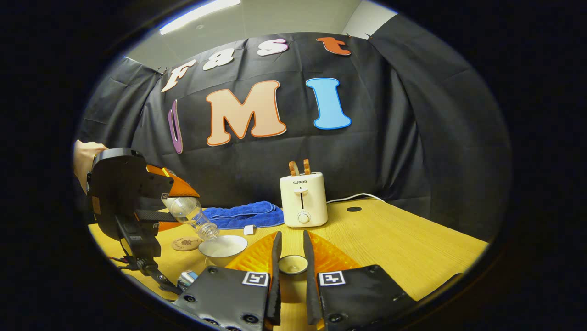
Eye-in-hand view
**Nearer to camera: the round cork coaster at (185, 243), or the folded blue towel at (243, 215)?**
round cork coaster

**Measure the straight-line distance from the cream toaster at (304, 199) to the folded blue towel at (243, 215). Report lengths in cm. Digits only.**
27.5

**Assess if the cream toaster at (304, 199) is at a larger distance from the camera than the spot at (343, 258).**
yes

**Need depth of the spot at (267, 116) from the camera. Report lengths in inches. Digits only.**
25.0

